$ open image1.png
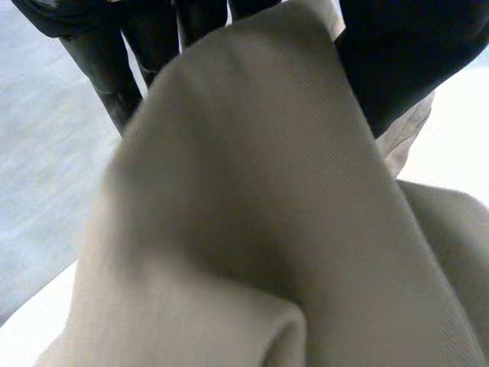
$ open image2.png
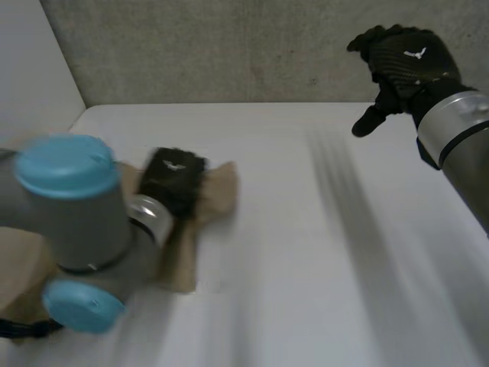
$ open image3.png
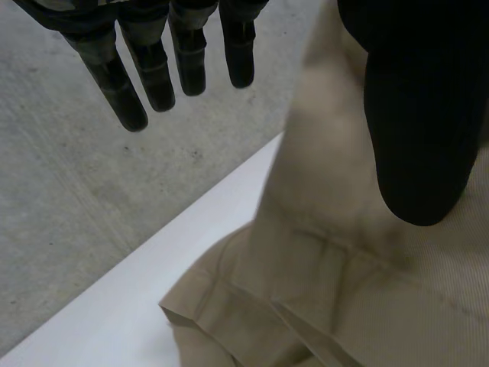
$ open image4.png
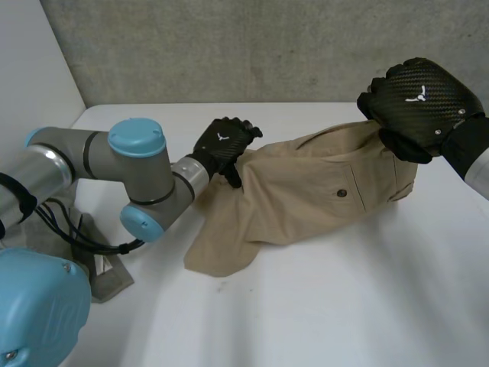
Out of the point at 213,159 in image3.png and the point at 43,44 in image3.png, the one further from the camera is the point at 213,159 in image3.png.
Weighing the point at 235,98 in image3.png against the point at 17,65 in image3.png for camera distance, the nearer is the point at 17,65 in image3.png.
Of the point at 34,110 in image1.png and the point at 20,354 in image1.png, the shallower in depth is the point at 20,354 in image1.png.
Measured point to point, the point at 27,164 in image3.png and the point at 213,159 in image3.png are three hundred nineteen millimetres apart.
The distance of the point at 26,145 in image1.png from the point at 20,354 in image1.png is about three hundred fifty-two millimetres.
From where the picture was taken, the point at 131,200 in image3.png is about five hundred eighteen millimetres away.
